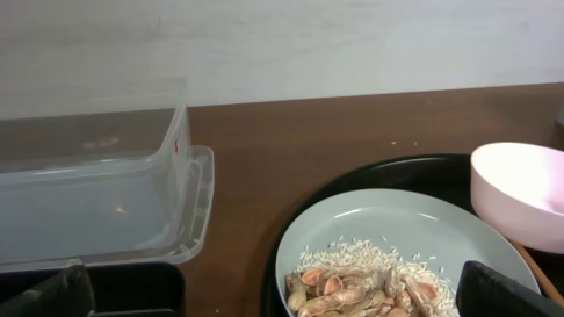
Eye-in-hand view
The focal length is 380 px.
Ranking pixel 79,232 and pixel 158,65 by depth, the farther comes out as pixel 158,65.
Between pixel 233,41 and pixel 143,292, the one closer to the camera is pixel 143,292.
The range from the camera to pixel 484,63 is 0.608 meters.
